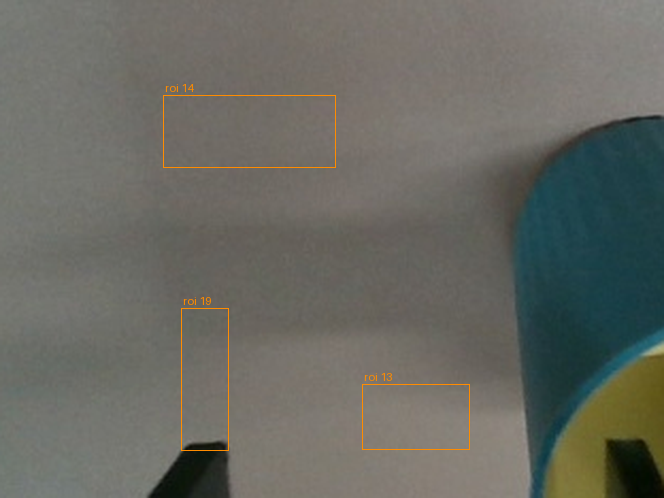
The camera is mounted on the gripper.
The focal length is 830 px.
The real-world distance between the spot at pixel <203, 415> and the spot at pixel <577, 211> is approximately 13.6 cm.
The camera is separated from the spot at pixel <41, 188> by 23.0 cm.
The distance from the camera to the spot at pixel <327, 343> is 24.3 cm.
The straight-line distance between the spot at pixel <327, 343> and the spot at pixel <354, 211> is 4.3 cm.
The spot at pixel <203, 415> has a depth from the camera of 26.0 cm.
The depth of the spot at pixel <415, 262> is 22.7 cm.
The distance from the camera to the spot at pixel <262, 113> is 21.2 cm.
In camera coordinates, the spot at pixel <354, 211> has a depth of 22.2 cm.
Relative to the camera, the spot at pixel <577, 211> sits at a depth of 17.6 cm.
